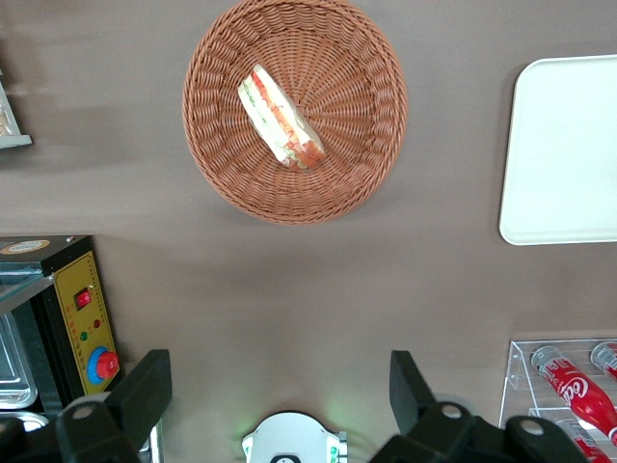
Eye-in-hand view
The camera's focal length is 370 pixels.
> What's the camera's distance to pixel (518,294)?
The camera is 24.3 inches from pixel (518,294).
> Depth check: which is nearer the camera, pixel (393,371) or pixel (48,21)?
Pixel (393,371), I think.
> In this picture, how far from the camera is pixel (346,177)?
It's roughly 21.5 inches from the lens.
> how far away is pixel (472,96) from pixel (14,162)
Just about 27.1 inches.
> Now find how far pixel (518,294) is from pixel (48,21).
They're about 31.9 inches apart.
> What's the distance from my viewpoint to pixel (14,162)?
Approximately 22.5 inches.
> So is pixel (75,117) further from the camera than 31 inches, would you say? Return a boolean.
False
